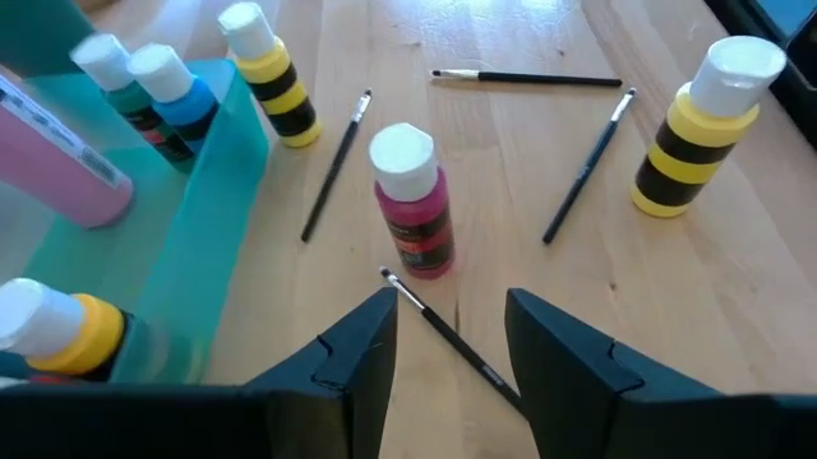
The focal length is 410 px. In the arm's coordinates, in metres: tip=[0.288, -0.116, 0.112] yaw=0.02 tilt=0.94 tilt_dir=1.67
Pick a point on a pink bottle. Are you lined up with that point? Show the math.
Pink bottle: at (411, 203)
Spot straight below the gripper: (461, 400)
Error right in the picture ≈ -0.016 m
Error up in the picture ≈ 0.066 m
Picture right, in the arm's axes = (cos(yaw), sin(yaw)) = (cos(0.02), sin(0.02)) = (1.000, 0.020)
Picture up, in the arm's axes = (-sin(yaw), cos(yaw)) = (-0.020, 1.000)
Move = error right * picture right + error up * picture up = -0.016 * (1.000, 0.020) + 0.066 * (-0.020, 1.000) = (-0.017, 0.066) m
Target = tip + move = (0.288, -0.116) + (-0.017, 0.066) = (0.271, -0.050) m
Distance to move = sqrt((-0.017)^2 + 0.066^2) = 0.068 m
Lined up (within 0.02 m)? 0.068 >= 0.02, so no
